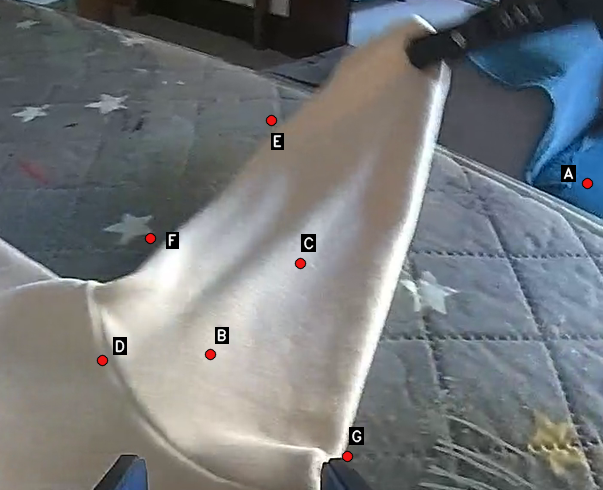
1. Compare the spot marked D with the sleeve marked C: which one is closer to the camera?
the spot marked D
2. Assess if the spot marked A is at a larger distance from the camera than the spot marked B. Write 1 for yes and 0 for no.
1
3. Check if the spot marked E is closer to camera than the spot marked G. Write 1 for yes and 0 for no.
0
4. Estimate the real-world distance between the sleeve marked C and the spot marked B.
around 5.0 cm
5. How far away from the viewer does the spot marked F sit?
around 28.1 cm
